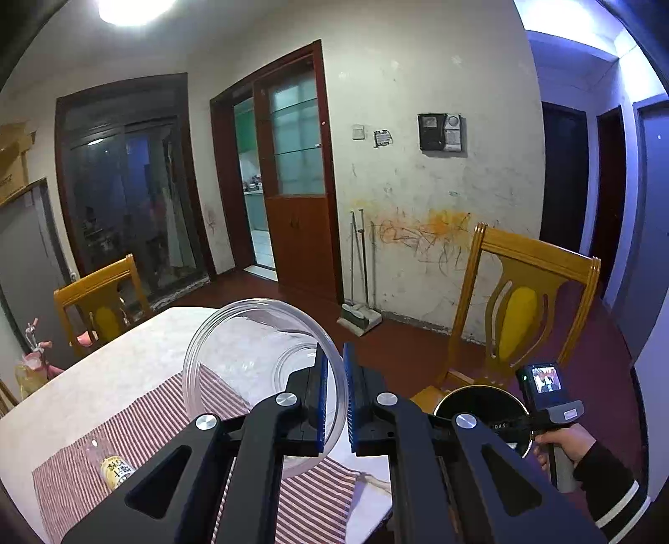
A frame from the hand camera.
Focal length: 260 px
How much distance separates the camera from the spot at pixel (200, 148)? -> 2.21 metres
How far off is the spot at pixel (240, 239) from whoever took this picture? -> 2.92 metres
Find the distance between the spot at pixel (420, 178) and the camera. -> 1.32 metres
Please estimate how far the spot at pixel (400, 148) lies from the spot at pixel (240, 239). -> 2.22 metres
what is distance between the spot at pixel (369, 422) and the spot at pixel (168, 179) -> 3.01 metres
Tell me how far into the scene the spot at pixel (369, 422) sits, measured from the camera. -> 0.07 metres
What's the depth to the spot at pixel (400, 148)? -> 1.30 metres
